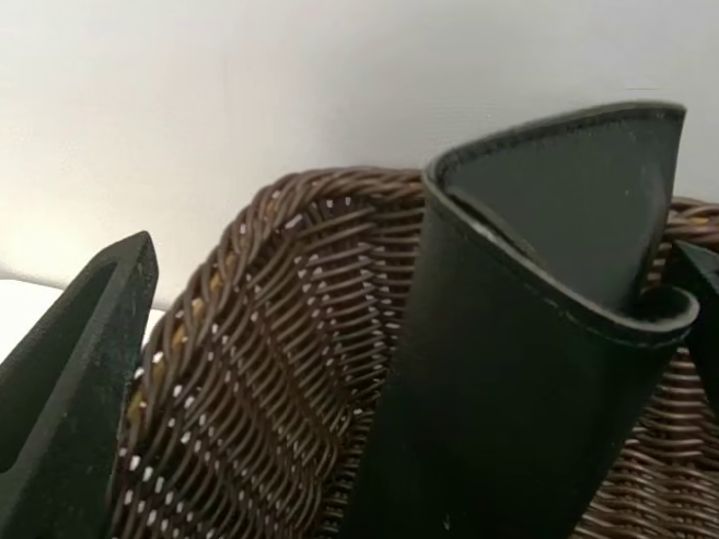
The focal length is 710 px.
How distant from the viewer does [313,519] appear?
251 millimetres

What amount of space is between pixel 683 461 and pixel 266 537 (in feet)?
0.509

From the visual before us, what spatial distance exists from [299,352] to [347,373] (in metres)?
0.033

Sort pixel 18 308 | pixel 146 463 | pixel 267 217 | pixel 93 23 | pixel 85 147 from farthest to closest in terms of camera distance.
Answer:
pixel 18 308 > pixel 85 147 > pixel 93 23 > pixel 267 217 > pixel 146 463

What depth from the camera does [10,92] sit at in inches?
11.87

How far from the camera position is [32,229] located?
0.363 m

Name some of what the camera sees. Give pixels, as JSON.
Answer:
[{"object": "long black soft case", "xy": [498, 371]}]

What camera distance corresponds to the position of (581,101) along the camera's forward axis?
0.216 metres

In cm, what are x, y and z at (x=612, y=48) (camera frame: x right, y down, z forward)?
(7.2, -6.3, 20.2)

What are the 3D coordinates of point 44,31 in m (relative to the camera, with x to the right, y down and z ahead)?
(-0.122, -0.092, 0.272)

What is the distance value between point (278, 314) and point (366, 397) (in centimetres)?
6.8

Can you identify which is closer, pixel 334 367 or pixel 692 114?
pixel 692 114

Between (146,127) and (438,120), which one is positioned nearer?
(438,120)

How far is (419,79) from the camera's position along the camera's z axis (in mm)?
230

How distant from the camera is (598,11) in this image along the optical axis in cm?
19.6

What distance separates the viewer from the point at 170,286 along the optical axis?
357mm

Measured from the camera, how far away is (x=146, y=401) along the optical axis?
0.187 m

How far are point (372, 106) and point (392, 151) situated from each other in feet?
0.061
